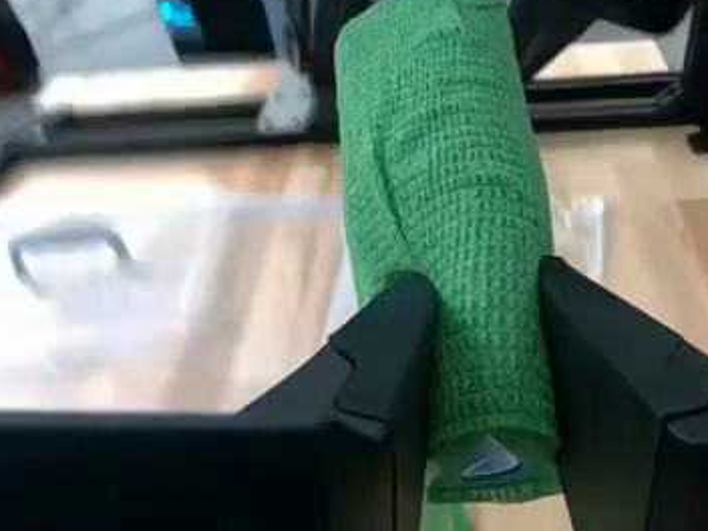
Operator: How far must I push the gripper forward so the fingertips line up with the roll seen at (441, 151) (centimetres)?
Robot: 1.4 centimetres forward.
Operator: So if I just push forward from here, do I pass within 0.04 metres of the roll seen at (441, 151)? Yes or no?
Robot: Yes
